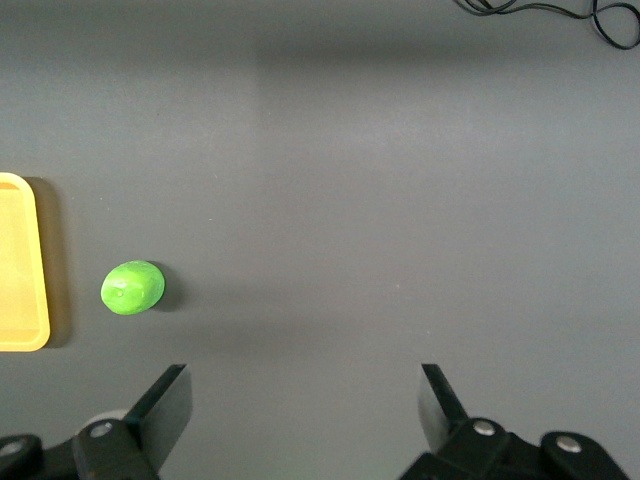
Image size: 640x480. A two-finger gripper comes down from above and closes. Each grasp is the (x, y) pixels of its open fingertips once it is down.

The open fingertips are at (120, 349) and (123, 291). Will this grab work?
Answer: No

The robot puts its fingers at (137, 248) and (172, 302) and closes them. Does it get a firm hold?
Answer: No

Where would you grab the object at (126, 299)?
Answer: [[115, 260], [149, 314]]

